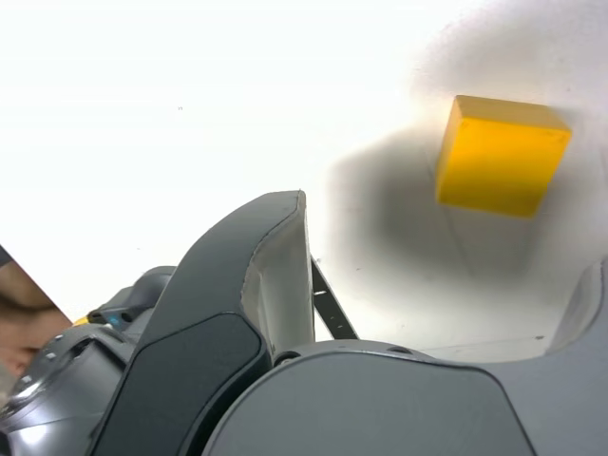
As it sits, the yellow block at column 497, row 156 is 4 cm tall.
